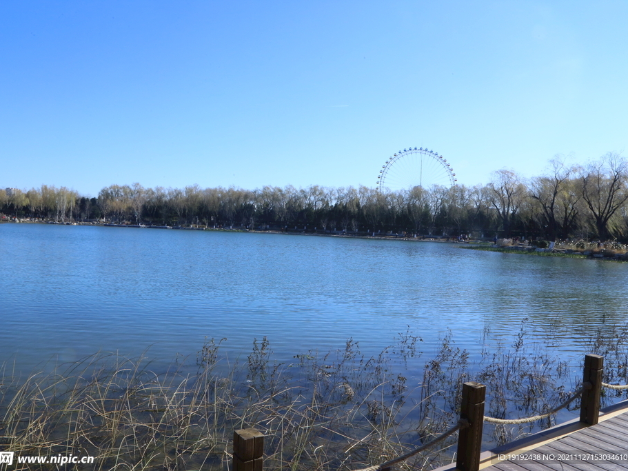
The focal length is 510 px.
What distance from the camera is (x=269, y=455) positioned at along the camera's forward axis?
534 centimetres

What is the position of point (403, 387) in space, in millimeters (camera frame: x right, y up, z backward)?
(1371, -2336, -7830)

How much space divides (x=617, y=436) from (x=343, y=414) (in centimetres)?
306

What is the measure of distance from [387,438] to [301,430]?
104cm

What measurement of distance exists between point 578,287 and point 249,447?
77.1 ft

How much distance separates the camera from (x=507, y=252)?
54284mm

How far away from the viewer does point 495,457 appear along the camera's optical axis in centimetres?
451

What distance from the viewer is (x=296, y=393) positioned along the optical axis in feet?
24.3

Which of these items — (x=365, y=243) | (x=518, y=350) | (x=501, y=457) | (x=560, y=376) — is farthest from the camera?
(x=365, y=243)

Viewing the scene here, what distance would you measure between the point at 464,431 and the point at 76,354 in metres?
7.34

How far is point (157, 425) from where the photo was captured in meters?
5.67

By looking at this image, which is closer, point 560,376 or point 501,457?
point 501,457

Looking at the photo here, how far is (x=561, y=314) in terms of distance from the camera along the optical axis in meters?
15.7

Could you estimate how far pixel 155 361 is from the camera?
866 centimetres

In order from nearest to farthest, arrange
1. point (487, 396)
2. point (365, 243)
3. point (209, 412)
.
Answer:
point (209, 412) → point (487, 396) → point (365, 243)

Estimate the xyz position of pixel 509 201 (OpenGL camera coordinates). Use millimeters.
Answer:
(27739, 4874, -72853)

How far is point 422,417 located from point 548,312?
36.0ft

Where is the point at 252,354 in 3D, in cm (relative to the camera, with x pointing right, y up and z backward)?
(-114, -220, -941)

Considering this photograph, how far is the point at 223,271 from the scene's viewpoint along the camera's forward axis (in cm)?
2407

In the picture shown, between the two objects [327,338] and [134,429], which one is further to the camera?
[327,338]

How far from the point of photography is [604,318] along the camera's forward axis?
15.1 metres

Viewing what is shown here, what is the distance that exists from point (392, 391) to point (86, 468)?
4.41m

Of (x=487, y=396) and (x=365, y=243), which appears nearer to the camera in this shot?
(x=487, y=396)
